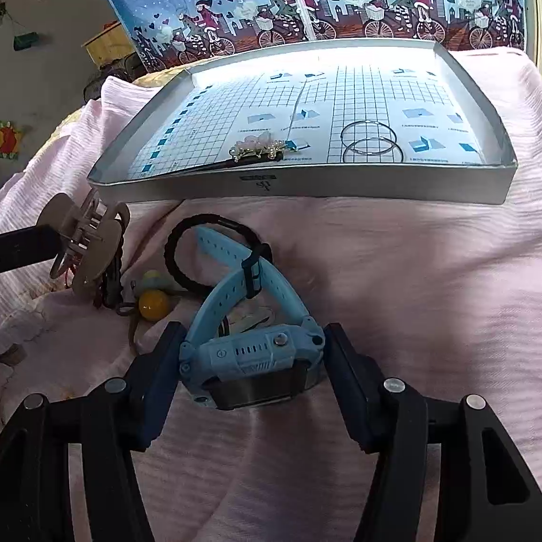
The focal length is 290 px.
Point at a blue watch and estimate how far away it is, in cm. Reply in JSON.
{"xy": [271, 364], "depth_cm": 9.3}
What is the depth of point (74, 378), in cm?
12.6
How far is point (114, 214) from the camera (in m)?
0.15
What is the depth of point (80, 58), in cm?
165.2
